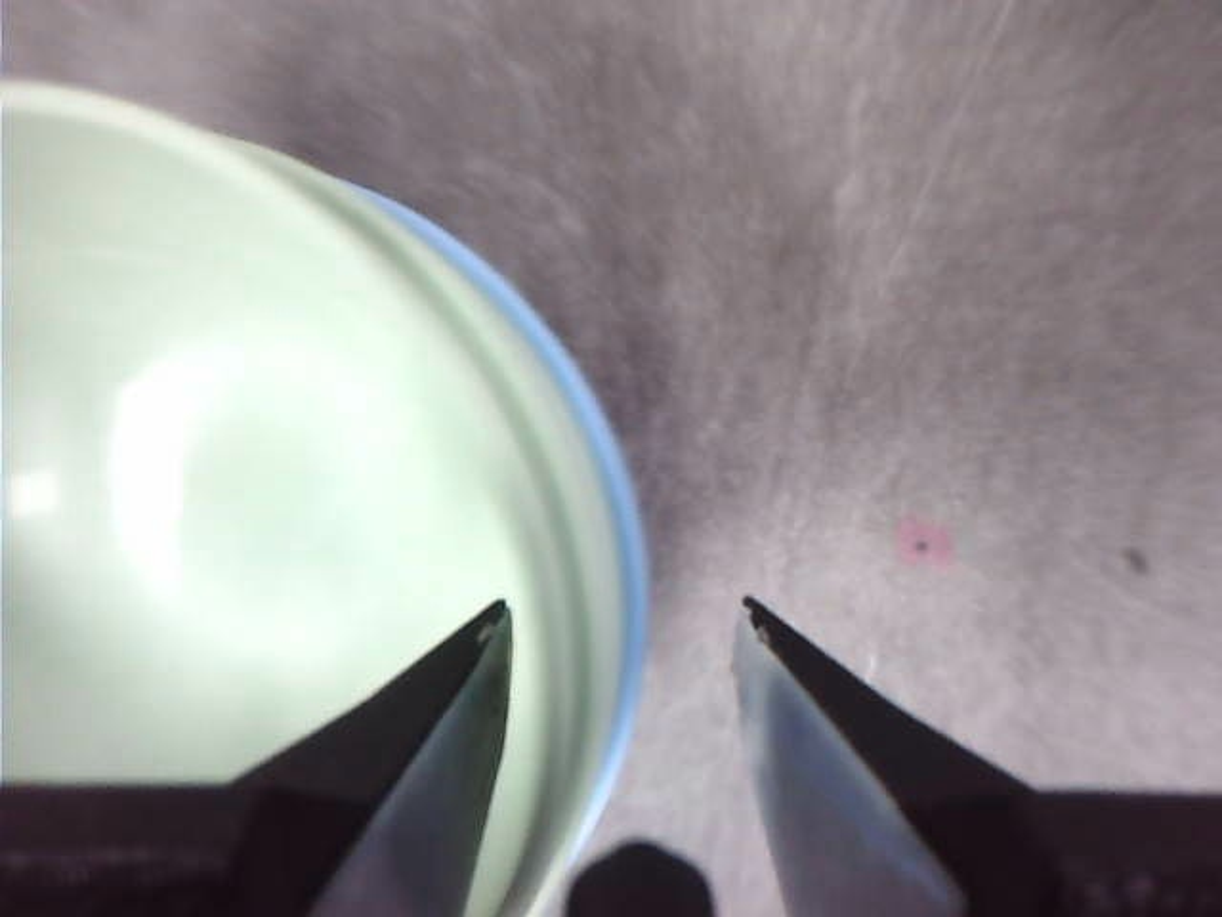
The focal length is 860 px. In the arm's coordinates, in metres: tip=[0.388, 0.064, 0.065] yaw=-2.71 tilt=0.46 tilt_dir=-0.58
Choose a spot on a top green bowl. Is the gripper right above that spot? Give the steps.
Top green bowl: at (230, 478)
Spot straight below the gripper: (683, 581)
Gap right in the image: about -0.095 m
Gap up in the image: about 0.022 m
Image right, in the arm's axes = (cos(yaw), sin(yaw)) = (cos(-2.71), sin(-2.71)) = (-0.908, -0.418)
Image up, in the arm's axes = (-sin(yaw), cos(yaw)) = (0.418, -0.908)
Move = gap right * image right + gap up * image up = -0.095 * (-0.908, -0.418) + 0.022 * (0.418, -0.908) = (0.095, 0.020) m
Target = tip + move = (0.388, 0.064) + (0.095, 0.020) = (0.483, 0.084) m
Distance to move = sqrt(0.095^2 + 0.020^2) = 0.097 m
Lined up (within 0.02 m)? 0.097 >= 0.02, so no
